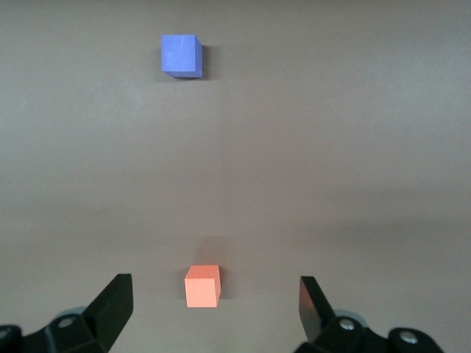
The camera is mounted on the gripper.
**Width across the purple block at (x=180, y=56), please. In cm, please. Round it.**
7

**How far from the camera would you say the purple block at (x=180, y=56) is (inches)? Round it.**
19

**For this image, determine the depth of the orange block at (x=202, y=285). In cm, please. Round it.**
56

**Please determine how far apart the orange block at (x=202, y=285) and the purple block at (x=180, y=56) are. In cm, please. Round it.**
43

